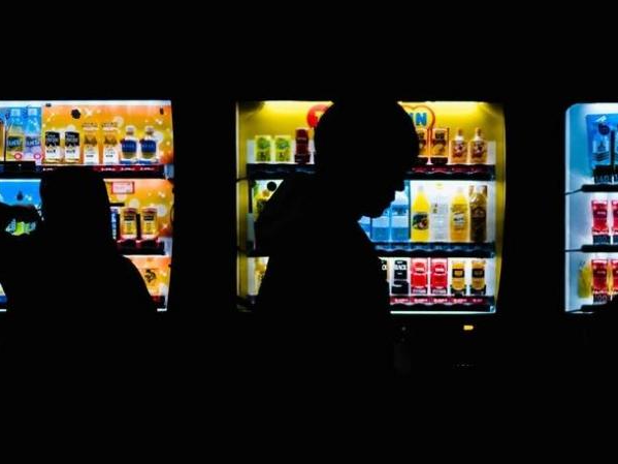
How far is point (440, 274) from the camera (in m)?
3.603
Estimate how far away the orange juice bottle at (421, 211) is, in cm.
368.0
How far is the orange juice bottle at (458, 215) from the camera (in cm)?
363.5
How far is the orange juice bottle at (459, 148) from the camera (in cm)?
357.8
